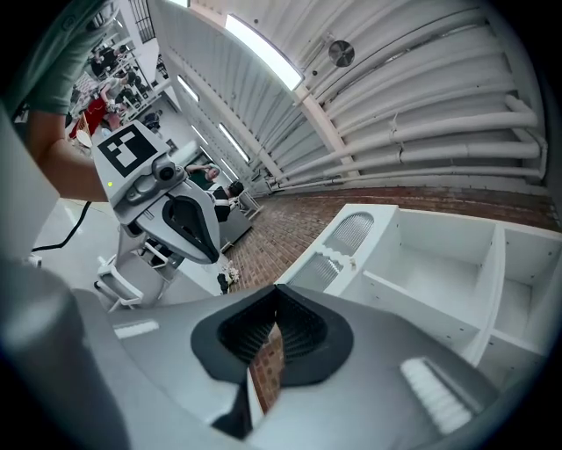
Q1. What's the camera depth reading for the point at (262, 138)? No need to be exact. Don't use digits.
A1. two hundred eighty-two centimetres

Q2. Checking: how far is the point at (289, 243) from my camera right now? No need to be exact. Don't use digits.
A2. one hundred fifty-four centimetres

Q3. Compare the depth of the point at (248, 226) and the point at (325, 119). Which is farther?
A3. the point at (248, 226)

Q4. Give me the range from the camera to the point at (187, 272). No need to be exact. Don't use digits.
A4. one hundred eight centimetres

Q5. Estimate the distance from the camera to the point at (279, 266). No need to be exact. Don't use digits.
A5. one hundred thirty-three centimetres

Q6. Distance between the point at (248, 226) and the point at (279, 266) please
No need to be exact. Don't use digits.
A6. one hundred seventy-two centimetres

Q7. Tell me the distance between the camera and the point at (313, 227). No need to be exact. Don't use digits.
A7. one hundred forty-five centimetres

